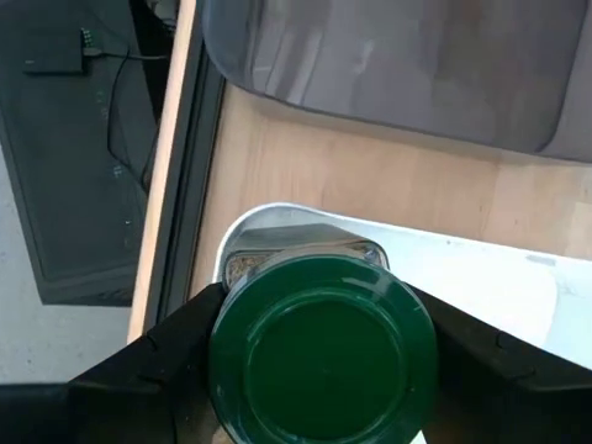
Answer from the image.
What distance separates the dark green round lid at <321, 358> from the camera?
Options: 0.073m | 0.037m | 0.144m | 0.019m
0.073m
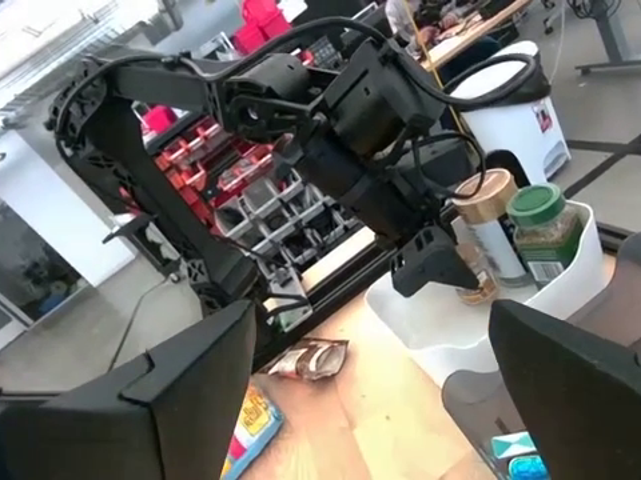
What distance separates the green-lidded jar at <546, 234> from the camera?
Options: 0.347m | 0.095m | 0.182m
0.347m
